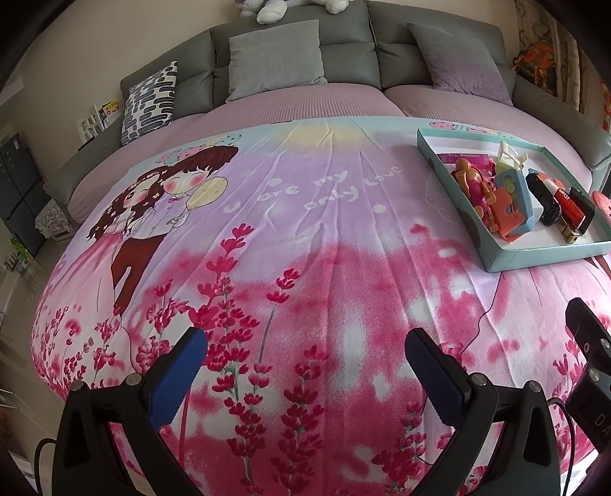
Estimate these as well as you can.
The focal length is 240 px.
Depth to the spot at pixel column 374, row 440, please. In cm, please. Use a full sentence. Answer: From the lens, the spot at pixel column 374, row 440 is about 9.8cm away.
which of the spot at pixel column 120, row 227 and the spot at pixel column 376, row 240 does the camera see from farther away
Use a full sentence. Answer: Between the spot at pixel column 120, row 227 and the spot at pixel column 376, row 240, the one lying at greater depth is the spot at pixel column 120, row 227.
Checking: how far is the spot at pixel column 419, row 317 from my camera right now? In cm, please. Use a full sentence. Answer: The distance between the lens and the spot at pixel column 419, row 317 is 14.0cm.
What depth would a depth sensor at the camera report for the spot at pixel column 159, row 387? In cm, please. Use a full sentence. Answer: The picture puts the spot at pixel column 159, row 387 at a depth of 6.1cm.
Camera-to-spot at pixel column 389, row 248 range? In cm, please. Use a full sentence. Answer: Judging by eye, the spot at pixel column 389, row 248 is 18.4cm from the camera.
How far is the spot at pixel column 376, row 240 to the spot at pixel column 419, row 317? In cm, please. Use a full sentence. Answer: The Euclidean distance from the spot at pixel column 376, row 240 to the spot at pixel column 419, row 317 measures 7.7cm.
